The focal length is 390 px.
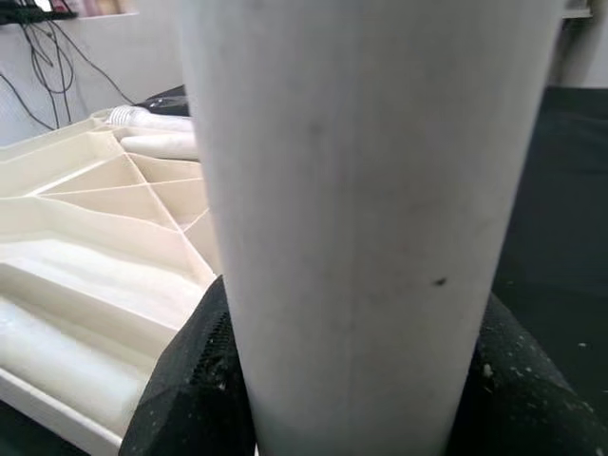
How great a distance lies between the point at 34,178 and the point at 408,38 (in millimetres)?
302

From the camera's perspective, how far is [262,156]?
4.5 centimetres

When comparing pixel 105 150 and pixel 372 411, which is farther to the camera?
pixel 105 150

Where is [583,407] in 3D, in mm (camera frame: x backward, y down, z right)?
(-55, 26, 40)

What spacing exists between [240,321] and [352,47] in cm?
3.9

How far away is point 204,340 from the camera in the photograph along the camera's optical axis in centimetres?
6.2

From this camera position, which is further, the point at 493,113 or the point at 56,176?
the point at 56,176

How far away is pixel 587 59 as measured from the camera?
0.826 metres

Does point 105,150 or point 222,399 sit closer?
point 222,399

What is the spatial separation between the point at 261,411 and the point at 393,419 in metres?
0.021

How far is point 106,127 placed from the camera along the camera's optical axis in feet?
1.072

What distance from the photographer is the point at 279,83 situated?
0.040 metres

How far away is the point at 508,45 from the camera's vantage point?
0.040 meters

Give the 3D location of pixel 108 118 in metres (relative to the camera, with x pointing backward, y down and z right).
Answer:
(-0.336, -0.093, -0.171)

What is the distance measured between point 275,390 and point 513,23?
0.055 meters

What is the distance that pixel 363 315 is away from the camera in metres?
0.051

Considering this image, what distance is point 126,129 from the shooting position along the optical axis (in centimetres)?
32.6

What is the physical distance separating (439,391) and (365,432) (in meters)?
0.012

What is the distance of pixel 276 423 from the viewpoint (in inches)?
2.38

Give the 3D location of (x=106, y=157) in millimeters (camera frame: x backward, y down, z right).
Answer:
(-306, -54, -157)
